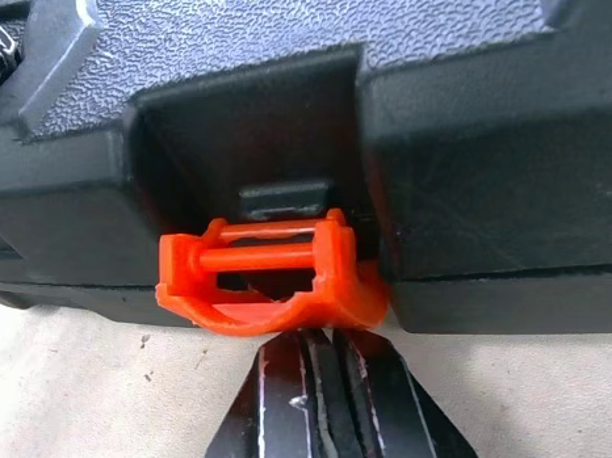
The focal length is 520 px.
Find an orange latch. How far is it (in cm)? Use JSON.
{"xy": [347, 295], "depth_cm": 7.1}
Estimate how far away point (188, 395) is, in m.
0.115
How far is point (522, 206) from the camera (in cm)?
6.6
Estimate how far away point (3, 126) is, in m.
0.085
